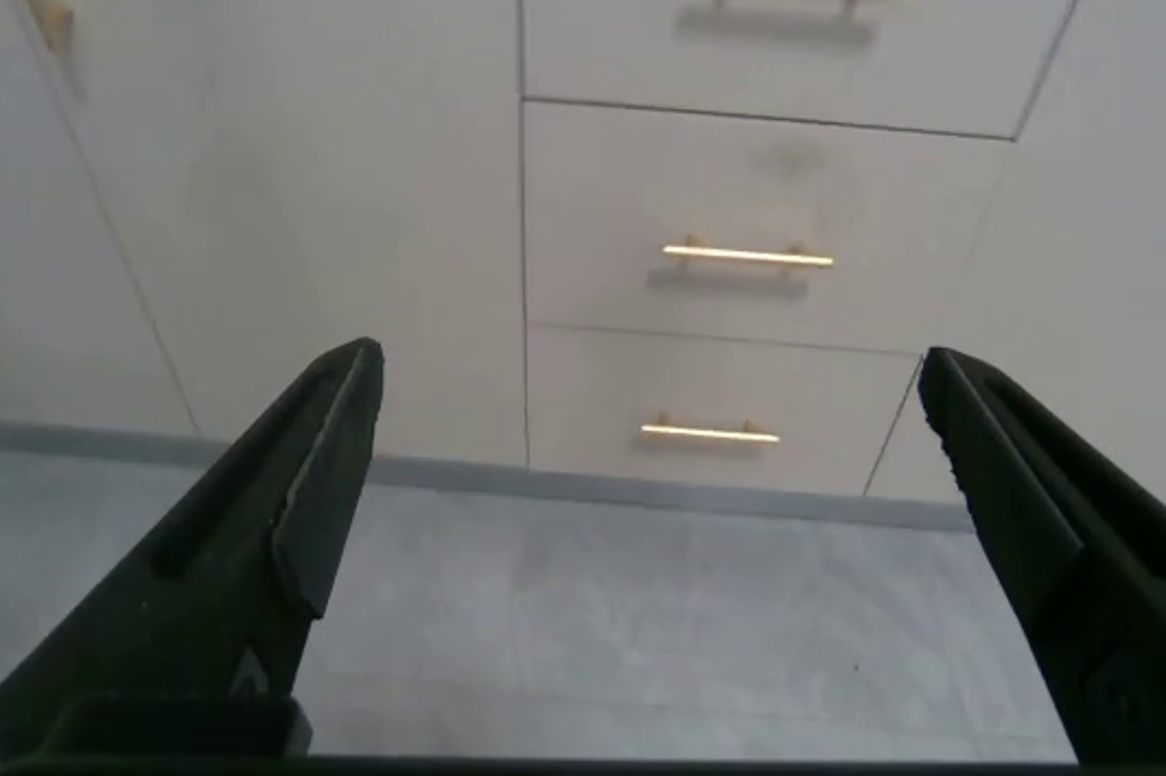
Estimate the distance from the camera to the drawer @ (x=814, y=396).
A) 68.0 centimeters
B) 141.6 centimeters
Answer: A)
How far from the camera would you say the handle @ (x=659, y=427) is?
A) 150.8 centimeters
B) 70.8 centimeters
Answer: B)
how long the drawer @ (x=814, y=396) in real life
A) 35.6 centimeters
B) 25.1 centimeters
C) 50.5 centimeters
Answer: A)
